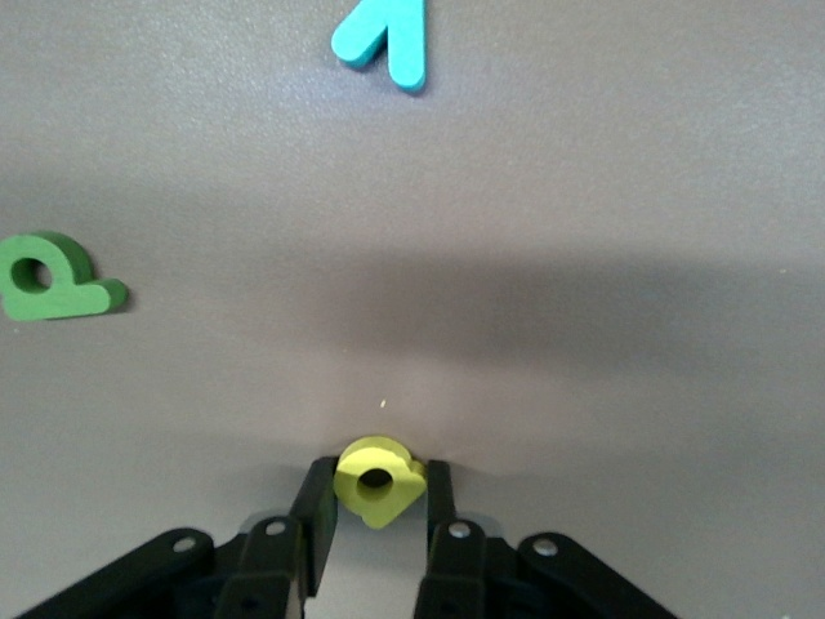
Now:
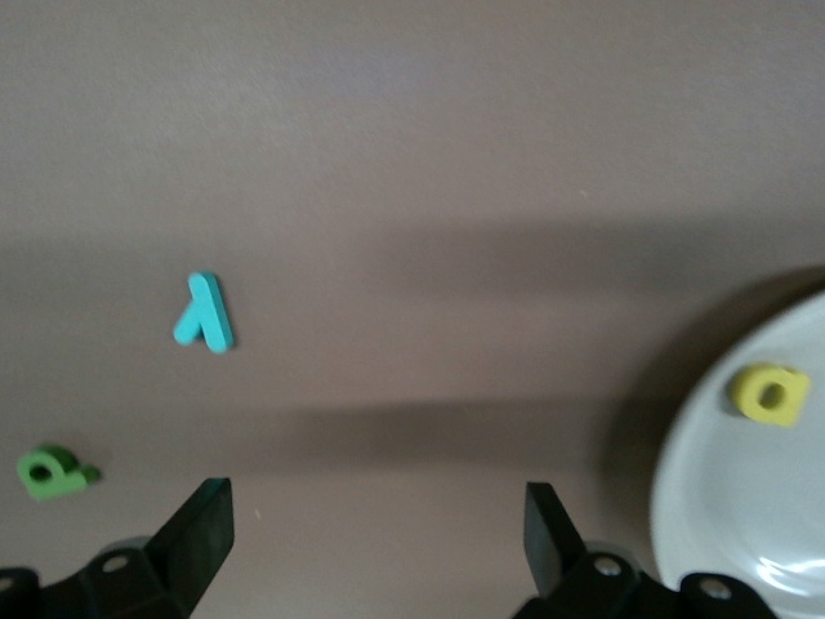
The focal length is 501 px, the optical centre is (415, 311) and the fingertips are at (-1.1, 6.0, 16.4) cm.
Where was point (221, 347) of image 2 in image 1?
[411, 79]
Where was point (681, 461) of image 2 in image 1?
out of view
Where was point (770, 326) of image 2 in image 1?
out of view
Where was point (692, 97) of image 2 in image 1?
out of view
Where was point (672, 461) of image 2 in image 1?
out of view
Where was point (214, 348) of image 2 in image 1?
[399, 78]
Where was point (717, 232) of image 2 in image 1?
out of view
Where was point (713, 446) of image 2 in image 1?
out of view
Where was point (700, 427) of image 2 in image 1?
out of view
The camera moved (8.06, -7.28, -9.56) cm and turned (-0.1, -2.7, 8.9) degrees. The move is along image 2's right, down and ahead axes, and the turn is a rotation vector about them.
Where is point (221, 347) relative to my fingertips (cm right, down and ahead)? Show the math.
Match in image 1: (411, 79)
Lens distortion: small
With the camera's turn undone = (411, 79) rotated by (0.1, 2.7, -8.9) degrees = (399, 80)
Shift in y = 80 − 347 = -267 px
Pixels from centre = 80 − 311 = -231 px
Depth = (focal length × move down − pixels from centre × move ahead) / shift = (501 × (-7.28) − (-231) × (-9.56)) / (-267) = (-3647.28 − 2208.36) / (-267) = -5855.64 / (-267) = 21.9 cm
Right of the camera = (x − centre x) × depth / focal length = (221 − 415) × 21.9 / 501 = -8.5 cm
Down from the camera = (y − centre y) × depth / focal length = (347 − 311) × 21.9 / 501 = 1.6 cm
From the fingertips = (right, down, depth) − fingertips = (-8.5, 1.6, 21.9) − (-1.1, 6.0, 16.4) = (-7.4, -4.4, 5.5) cm
Would closing now pinch that exact spot? no
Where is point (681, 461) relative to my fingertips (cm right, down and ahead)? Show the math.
Match in image 1: out of view, so can't triangulate
Depth ≈ 21.2 cm
Right of the camera ≈ 11.4 cm
Down from the camera ≈ 6.4 cm
From the fingertips = (right, down, depth) − fingertips = (11.4, 6.4, 21.2) − (-1.1, 6.0, 16.4) = (12.5, 0.4, 4.8) cm
Would closing now pinch that exact spot? no
